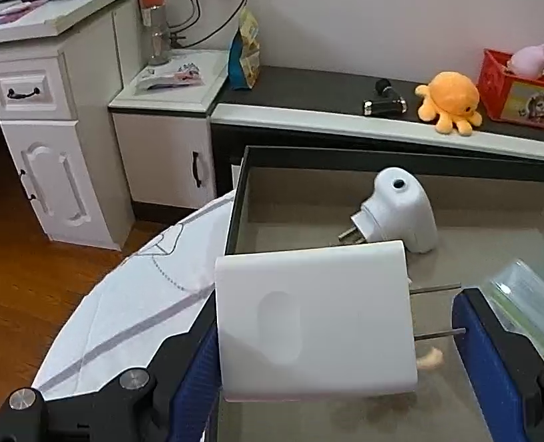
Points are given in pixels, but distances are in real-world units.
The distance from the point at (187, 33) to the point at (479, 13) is 37.2 inches.
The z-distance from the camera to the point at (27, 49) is 30.5 inches.
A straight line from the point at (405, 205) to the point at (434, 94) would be 34.6 inches long.
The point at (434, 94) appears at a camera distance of 39.5 inches.
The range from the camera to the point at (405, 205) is 10.4 inches.
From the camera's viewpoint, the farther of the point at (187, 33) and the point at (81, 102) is the point at (187, 33).
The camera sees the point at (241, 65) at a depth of 43.2 inches.
